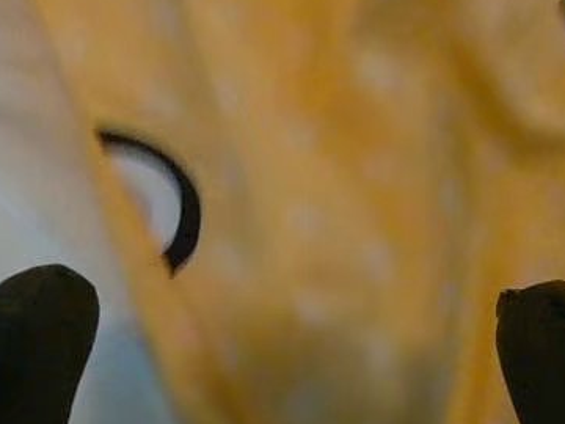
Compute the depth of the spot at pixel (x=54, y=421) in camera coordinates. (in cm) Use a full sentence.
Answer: The distance between the lens and the spot at pixel (x=54, y=421) is 7.9 centimetres.
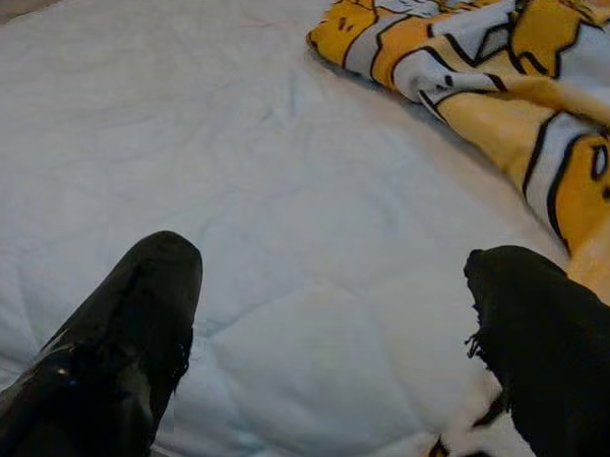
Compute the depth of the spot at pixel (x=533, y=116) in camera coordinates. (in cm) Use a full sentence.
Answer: The distance between the lens and the spot at pixel (x=533, y=116) is 30.1 centimetres.
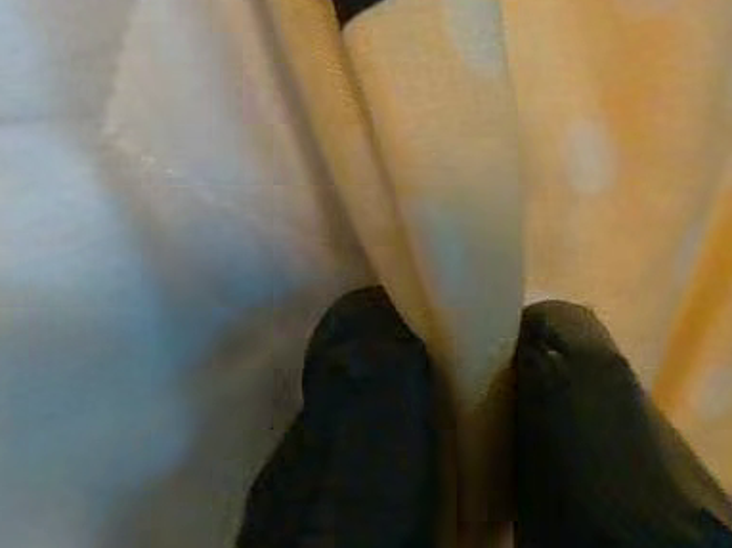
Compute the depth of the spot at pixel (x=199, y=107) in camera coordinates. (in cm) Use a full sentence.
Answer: The distance between the lens and the spot at pixel (x=199, y=107) is 8.6 centimetres.
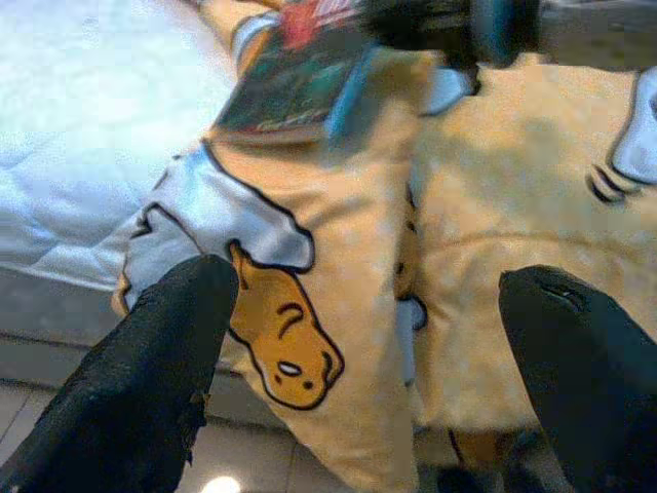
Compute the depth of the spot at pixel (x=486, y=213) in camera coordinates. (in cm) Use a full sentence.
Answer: The distance between the lens and the spot at pixel (x=486, y=213) is 33.9 centimetres.
